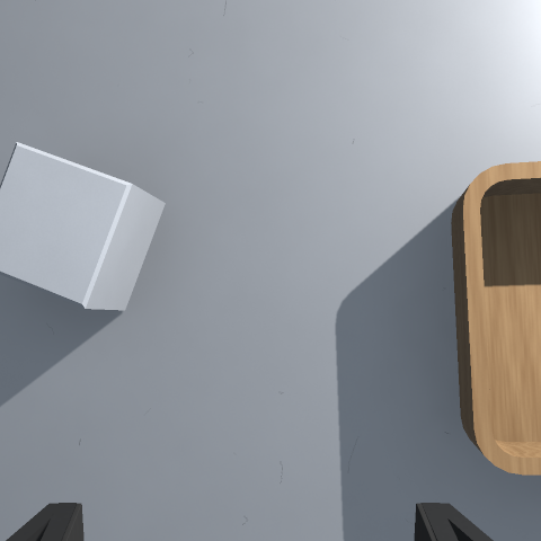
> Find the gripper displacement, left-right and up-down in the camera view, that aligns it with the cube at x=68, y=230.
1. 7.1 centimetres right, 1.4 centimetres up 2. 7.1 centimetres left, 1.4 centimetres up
2. 7.1 centimetres left, 1.4 centimetres up
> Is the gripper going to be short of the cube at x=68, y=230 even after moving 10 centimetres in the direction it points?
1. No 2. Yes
2. Yes
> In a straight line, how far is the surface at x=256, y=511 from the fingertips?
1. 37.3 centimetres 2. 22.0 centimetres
2. 22.0 centimetres
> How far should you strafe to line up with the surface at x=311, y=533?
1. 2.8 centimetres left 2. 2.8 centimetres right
2. 2.8 centimetres right
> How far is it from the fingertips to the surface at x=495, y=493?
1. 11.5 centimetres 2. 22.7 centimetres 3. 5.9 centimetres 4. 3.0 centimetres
2. 22.7 centimetres
